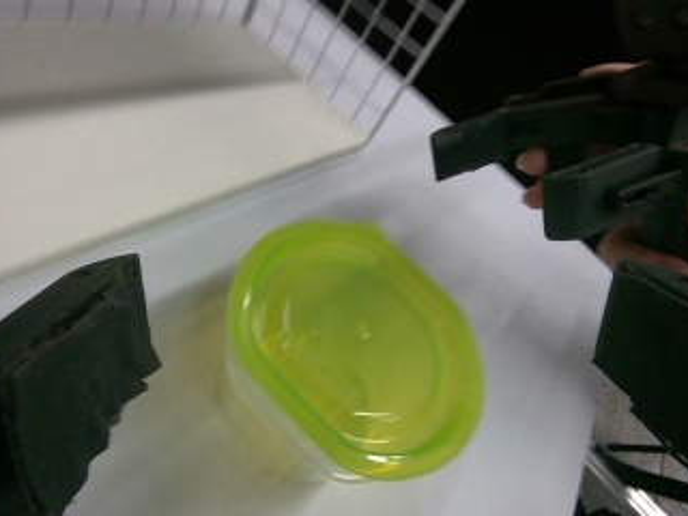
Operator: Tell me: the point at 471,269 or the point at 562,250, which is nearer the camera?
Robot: the point at 471,269
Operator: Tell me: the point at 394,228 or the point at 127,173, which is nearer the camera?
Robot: the point at 127,173
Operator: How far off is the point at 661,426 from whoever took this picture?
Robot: 82 millimetres
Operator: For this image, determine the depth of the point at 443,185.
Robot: 419 millimetres
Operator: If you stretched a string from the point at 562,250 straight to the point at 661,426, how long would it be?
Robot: 403 millimetres
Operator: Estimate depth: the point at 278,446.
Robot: 194 millimetres
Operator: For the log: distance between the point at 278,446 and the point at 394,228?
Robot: 186 millimetres
